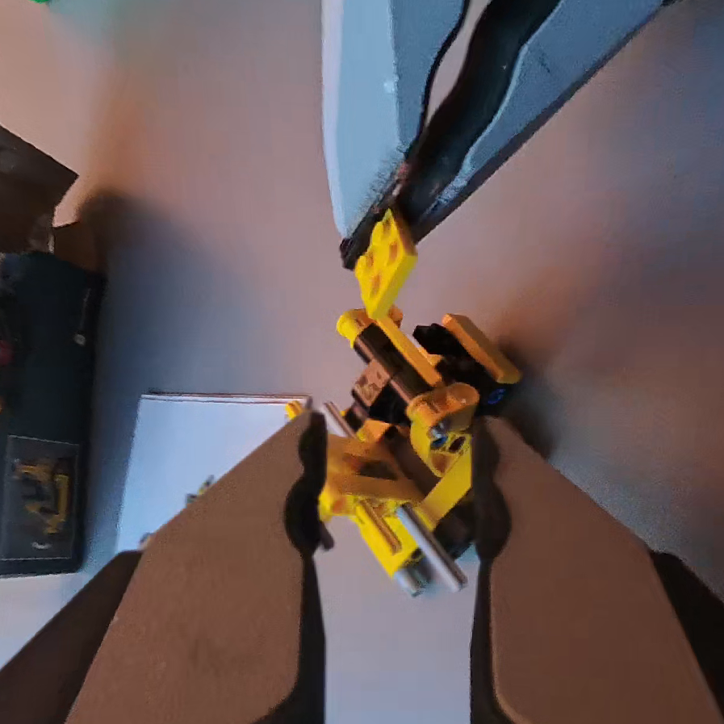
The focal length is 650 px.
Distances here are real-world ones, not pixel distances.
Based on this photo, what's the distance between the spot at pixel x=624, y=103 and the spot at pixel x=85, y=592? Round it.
6 inches
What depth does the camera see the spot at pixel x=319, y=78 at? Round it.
10 inches
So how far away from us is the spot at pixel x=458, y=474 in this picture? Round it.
6 inches
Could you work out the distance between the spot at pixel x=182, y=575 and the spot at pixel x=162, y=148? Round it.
10 inches
